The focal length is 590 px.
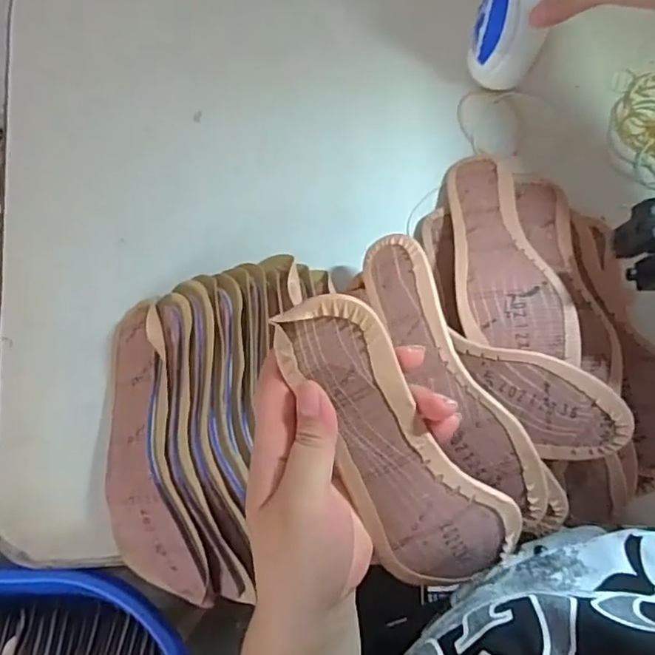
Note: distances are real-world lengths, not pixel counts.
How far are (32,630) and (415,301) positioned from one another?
421 millimetres

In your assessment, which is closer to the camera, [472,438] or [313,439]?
[313,439]

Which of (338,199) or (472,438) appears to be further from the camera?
(338,199)

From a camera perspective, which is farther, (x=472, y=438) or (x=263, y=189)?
(x=263, y=189)

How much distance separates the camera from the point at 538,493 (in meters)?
0.41

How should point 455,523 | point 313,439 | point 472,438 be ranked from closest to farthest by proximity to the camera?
point 313,439
point 455,523
point 472,438

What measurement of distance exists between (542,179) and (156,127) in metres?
0.34

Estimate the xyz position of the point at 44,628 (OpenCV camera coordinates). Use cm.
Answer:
(-24.1, 25.7, 50.2)

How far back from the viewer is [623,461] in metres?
0.45

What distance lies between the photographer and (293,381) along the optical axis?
11.20 inches

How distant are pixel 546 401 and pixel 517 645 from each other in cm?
18.6

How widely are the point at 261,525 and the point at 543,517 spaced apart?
23.9 centimetres

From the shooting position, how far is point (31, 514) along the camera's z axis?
1.553 feet

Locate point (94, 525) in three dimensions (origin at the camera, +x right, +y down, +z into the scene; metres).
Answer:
(-0.185, 0.158, 0.468)

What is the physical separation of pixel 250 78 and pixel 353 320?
0.35 m

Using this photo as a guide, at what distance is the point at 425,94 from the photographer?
530mm

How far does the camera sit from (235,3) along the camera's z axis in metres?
0.53

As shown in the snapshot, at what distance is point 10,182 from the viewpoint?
0.51 metres

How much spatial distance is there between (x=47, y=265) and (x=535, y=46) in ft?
1.44

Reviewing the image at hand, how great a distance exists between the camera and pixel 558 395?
399mm

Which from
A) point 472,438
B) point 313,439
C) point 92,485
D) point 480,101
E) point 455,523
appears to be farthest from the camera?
point 480,101

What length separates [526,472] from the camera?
0.40m

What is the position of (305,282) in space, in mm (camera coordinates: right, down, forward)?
(-17, -36, 469)
